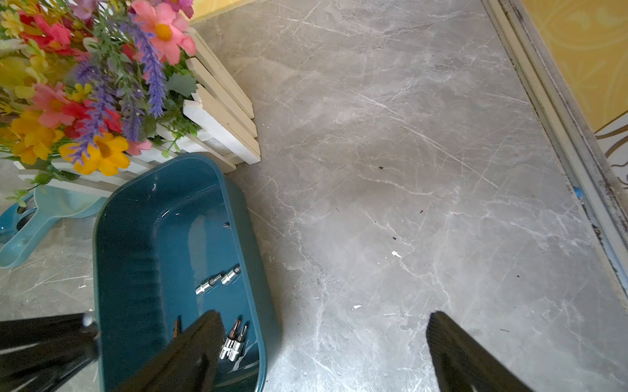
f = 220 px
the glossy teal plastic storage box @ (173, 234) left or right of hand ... Left
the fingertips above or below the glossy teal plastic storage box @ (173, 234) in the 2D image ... Below
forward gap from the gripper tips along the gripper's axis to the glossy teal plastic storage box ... 18.2 cm
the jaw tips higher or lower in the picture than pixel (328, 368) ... Higher
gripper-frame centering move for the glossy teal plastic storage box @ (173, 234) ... Left: 20.3 cm / down: 8.9 cm
